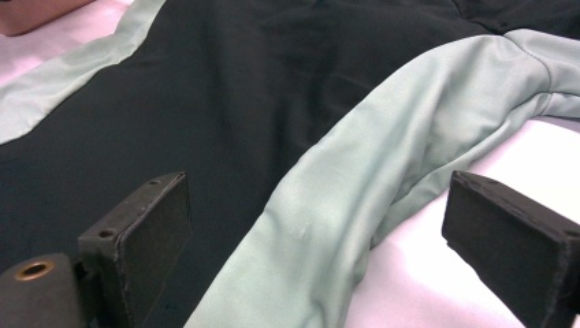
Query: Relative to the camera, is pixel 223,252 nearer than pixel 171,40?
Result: yes
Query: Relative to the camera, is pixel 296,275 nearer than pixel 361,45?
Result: yes
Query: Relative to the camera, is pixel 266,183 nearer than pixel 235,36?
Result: yes
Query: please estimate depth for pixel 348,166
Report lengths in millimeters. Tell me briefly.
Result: Pixel 348,166 has a depth from the camera of 136 mm.
